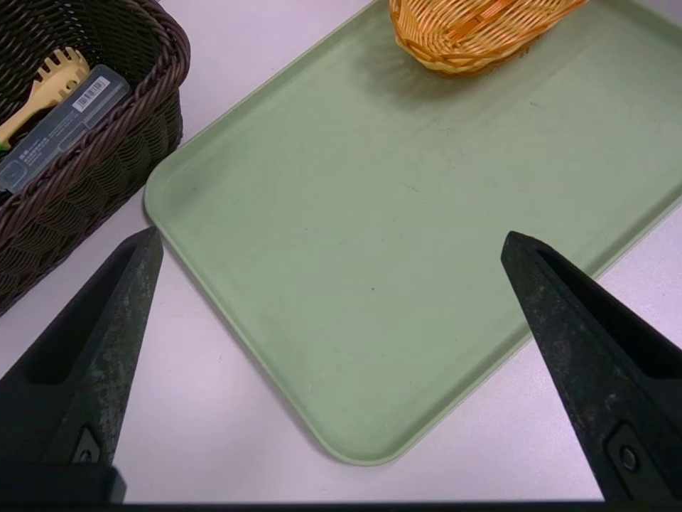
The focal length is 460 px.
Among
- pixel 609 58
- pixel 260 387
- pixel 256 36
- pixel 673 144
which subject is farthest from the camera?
pixel 256 36

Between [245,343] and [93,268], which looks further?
[93,268]

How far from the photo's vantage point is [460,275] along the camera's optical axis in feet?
1.023

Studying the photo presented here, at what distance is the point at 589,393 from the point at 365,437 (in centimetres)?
21.0

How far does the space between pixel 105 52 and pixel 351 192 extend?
241 millimetres

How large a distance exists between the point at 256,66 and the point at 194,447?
305 millimetres

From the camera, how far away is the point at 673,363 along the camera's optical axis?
8.5cm

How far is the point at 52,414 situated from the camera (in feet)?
0.210

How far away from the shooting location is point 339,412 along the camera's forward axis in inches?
11.32

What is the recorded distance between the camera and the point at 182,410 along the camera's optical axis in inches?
11.62

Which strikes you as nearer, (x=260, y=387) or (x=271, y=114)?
(x=260, y=387)

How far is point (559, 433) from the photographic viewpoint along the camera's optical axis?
10.93 inches

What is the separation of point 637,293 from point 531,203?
8.4cm

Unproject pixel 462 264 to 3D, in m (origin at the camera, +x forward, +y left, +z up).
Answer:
(0.314, -0.080, -0.005)

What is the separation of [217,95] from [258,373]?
0.235m

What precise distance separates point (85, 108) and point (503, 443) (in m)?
0.381

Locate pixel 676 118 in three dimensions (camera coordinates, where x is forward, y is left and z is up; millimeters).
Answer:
(340, -231, 95)

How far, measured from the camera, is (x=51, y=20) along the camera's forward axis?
34.9 cm

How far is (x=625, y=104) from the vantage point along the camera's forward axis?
0.346m

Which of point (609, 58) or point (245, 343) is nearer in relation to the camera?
point (245, 343)

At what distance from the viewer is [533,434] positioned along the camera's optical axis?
27.8 centimetres

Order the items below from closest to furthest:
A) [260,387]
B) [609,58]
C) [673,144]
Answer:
[260,387], [673,144], [609,58]

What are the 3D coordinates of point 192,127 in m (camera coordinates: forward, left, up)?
(0.373, 0.124, 0.107)
